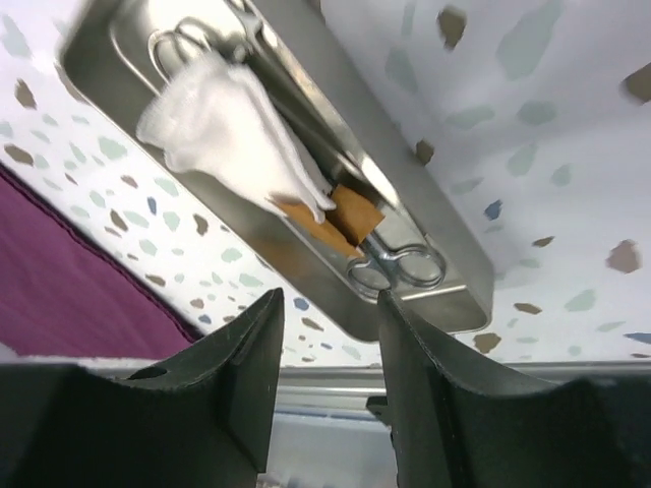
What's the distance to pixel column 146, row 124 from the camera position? 6.3 inches
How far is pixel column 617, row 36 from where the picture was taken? 4.5 inches
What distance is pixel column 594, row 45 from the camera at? 4.6 inches
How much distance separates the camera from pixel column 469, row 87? 5.4 inches
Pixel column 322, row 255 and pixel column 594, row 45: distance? 6.2 inches
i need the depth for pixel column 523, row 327 9.0 inches
